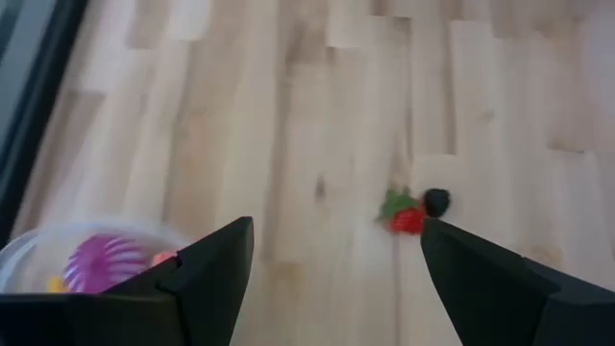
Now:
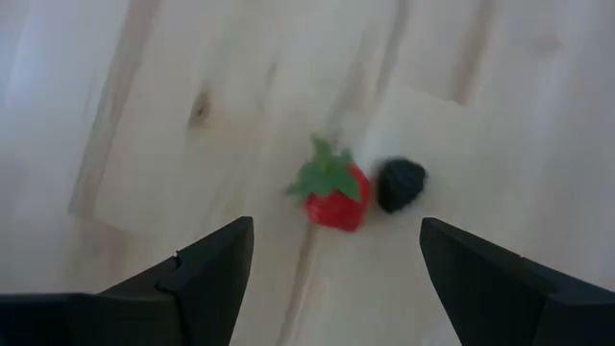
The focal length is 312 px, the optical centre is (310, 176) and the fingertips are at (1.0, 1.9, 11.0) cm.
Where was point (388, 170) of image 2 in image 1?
[429, 195]
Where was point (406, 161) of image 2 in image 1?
[437, 189]
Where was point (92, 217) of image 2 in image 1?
[274, 260]
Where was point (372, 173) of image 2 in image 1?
[420, 198]
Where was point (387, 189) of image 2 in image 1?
[431, 206]
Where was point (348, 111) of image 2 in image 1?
[397, 171]
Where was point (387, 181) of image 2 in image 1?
[429, 201]
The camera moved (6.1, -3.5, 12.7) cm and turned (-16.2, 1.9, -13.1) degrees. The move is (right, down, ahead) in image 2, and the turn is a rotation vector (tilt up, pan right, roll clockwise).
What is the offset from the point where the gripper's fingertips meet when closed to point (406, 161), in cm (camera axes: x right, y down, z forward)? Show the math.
In image 1: (437, 189)
Lens distortion: small
With the camera's turn undone = (437, 189) rotated by (16.2, -1.9, 13.1) degrees = (431, 128)
Shift in y = 128 - 161 = -33 px
Pixels from centre = 128 - 176 = -48 px
Depth = (focal length * move down - pixels from centre * move ahead) / shift = (312 * (-3.5) - (-48) * 12.7) / (-33) = (-1092 - (-609.6)) / (-33) = -482.4 / (-33) = 14.6 cm
Right of the camera = (x - centre x) * depth / focal length = (406 - 310) * 14.6 / 312 = 4.5 cm
Down from the camera = (y - centre y) * depth / focal length = (161 - 176) * 14.6 / 312 = -0.7 cm
From the fingertips = (right, down, depth) - fingertips = (4.5, -0.7, 14.6) - (1.0, 1.9, 11.0) = (3.5, -2.6, 3.6) cm
Would closing now pinch that exact spot? no
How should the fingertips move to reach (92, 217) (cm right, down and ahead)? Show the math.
In image 1: (274, 260)
Lens distortion: small
With the camera's turn undone = (274, 260) rotated by (16.2, -1.9, 13.1) degrees = (257, 160)
Shift in x = 257 - 92 = 165 px
Pixels from centre = 257 - 310 = -53 px
Depth = (focal length * move right - pixels from centre * move ahead) / shift = (312 * 6.1 - (-53) * 12.7) / 165 = (1903.2 - (-673.1)) / 165 = 2576.3 / 165 = 15.6 cm
Right of the camera = (x - centre x) * depth / focal length = (92 - 310) * 15.6 / 312 = -10.9 cm
Down from the camera = (y - centre y) * depth / focal length = (217 - 176) * 15.6 / 312 = 2.1 cm
From the fingertips = (right, down, depth) - fingertips = (-10.9, 2.1, 15.6) - (1.0, 1.9, 11.0) = (-11.9, 0.2, 4.6) cm
Would closing now pinch that exact spot? no
